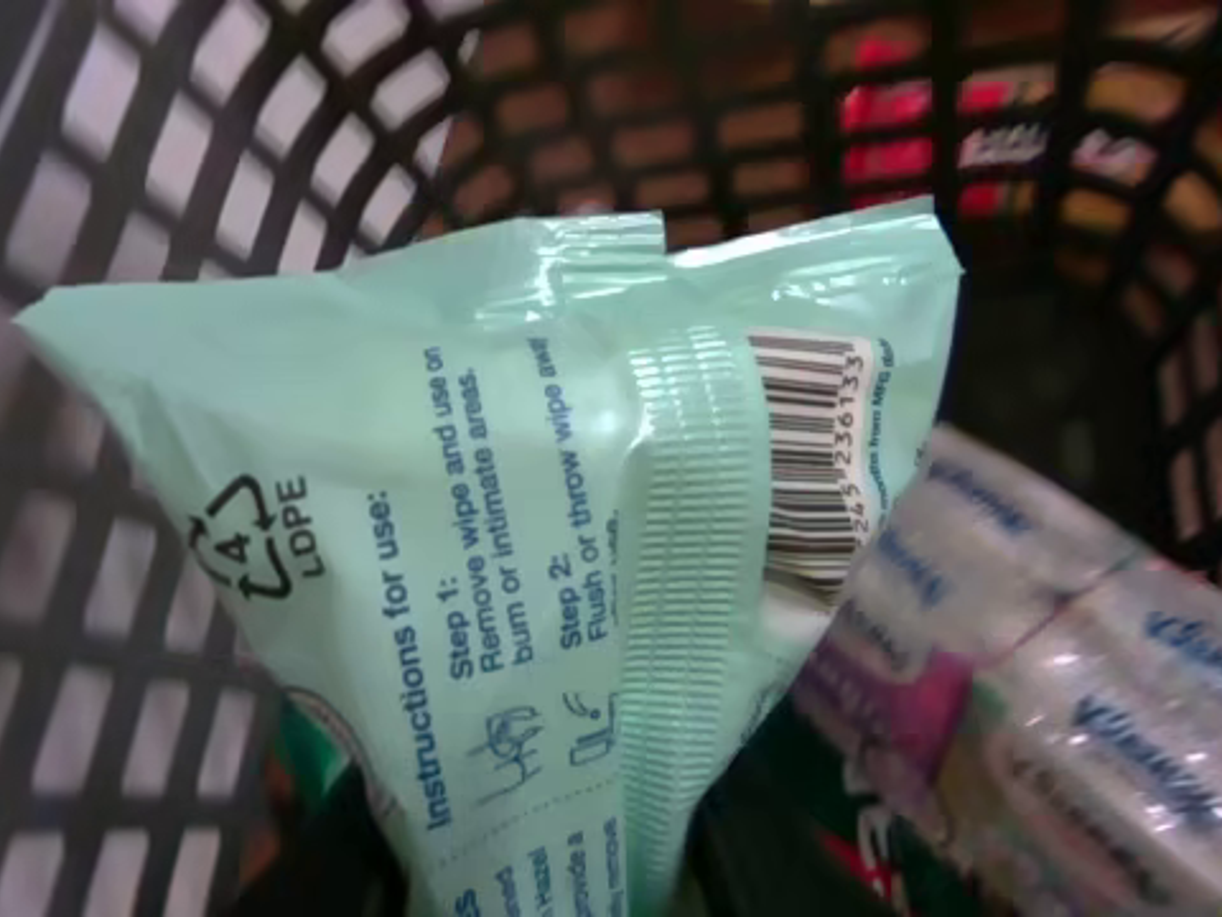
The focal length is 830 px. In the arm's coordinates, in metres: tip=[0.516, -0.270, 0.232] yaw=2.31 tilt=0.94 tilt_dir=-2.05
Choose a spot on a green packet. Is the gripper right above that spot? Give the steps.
Green packet: at (482, 495)
Going straight down, the gripper lands at: (559, 753)
Gap right in the image: about 0.013 m (as if seen from straight overhead; perspective puts the point's pixel left of the landing spot)
Gap up in the image: about 0.015 m
Image right, in the arm's axes = (cos(yaw), sin(yaw)) = (cos(2.31), sin(2.31)) = (-0.674, 0.739)
Image up, in the arm's axes = (-sin(yaw), cos(yaw)) = (-0.739, -0.674)
Move = gap right * image right + gap up * image up = 0.013 * (-0.674, 0.739) + 0.015 * (-0.739, -0.674) = (-0.020, -0.001) m
New position = tip + move = (0.516, -0.270) + (-0.020, -0.001) = (0.496, -0.271) m
Distance to move = sqrt((-0.020)^2 + (-0.001)^2) = 0.02002 m
Lined up (within 0.02 m)? 0.02002 >= 0.02, so no
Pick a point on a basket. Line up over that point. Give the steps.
Basket: at (14, 714)
Going straight down, the gripper lands at: (559, 753)
Gap right in the image: about -0.146 m
Gap up in the image: about 0.012 m
Image right, in the arm's axes = (cos(yaw), sin(yaw)) = (cos(2.31), sin(2.31)) = (-0.674, 0.739)
Image up, in the arm's axes = (-sin(yaw), cos(yaw)) = (-0.739, -0.674)
Move = gap right * image right + gap up * image up = -0.146 * (-0.674, 0.739) + 0.012 * (-0.739, -0.674) = (0.090, -0.116) m
New position = tip + move = (0.516, -0.270) + (0.090, -0.116) = (0.606, -0.386) m
Distance to move = sqrt(0.090^2 + (-0.116)^2) = 0.147 m
Lined up already (within 0.02 m)? 0.147 >= 0.02, so no
